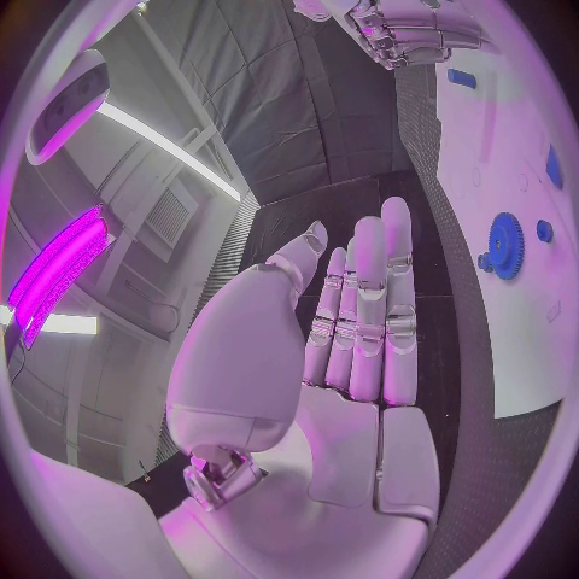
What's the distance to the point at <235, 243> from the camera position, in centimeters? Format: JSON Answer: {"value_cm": 152}
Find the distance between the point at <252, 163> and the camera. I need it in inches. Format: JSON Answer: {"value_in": 48}
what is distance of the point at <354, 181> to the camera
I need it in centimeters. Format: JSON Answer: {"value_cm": 112}
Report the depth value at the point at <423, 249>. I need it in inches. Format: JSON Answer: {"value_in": 28}
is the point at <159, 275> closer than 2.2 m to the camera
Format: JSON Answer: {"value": true}
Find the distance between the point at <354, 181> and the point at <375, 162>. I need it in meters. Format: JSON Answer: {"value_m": 0.21}
